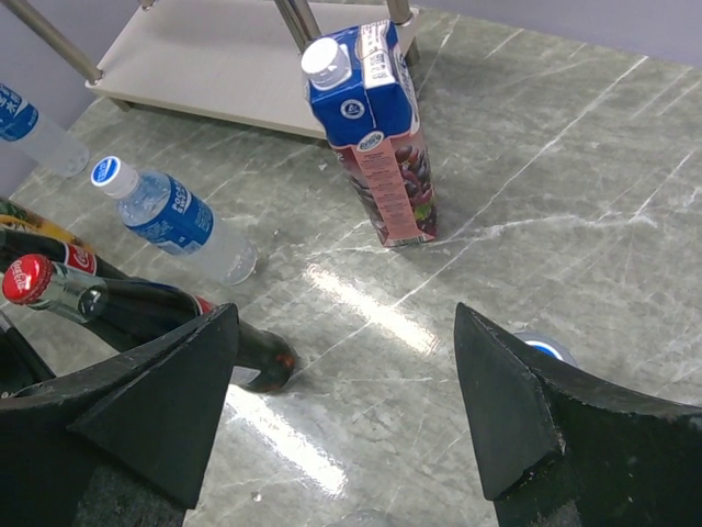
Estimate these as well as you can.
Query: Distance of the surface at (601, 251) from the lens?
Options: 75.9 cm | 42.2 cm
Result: 42.2 cm
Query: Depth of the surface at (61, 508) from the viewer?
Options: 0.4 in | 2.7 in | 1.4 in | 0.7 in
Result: 2.7 in
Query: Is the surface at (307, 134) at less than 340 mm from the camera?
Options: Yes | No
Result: No
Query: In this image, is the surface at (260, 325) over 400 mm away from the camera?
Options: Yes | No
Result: Yes
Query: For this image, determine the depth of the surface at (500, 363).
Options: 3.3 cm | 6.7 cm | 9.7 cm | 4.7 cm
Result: 9.7 cm
